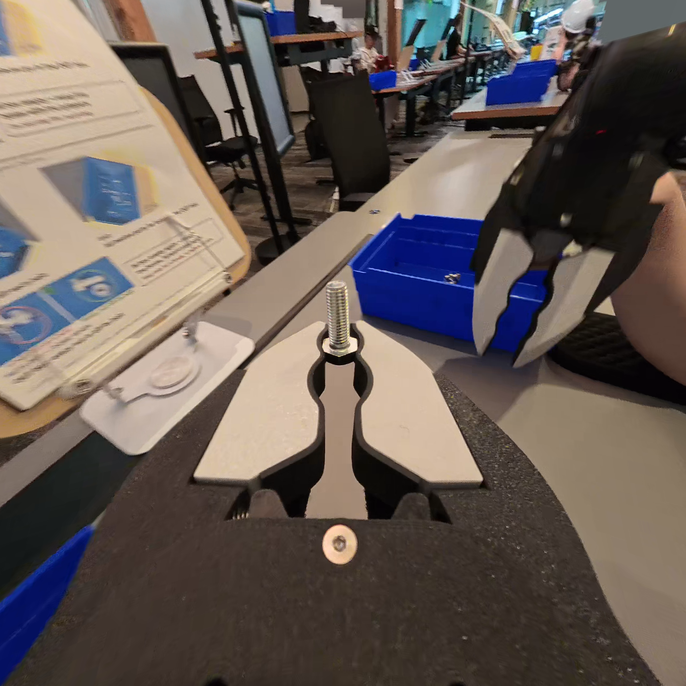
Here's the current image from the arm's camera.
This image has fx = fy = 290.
the spot at (671, 327) or the spot at (658, 371) in front:
the spot at (671, 327)
shallower of the silver bolt at (337, 308) and the blue bin at (408, 293):
the silver bolt
the printed sheet at (93, 223) observed depth:
11.1 inches
the spot at (632, 627) depth:
8.6 inches
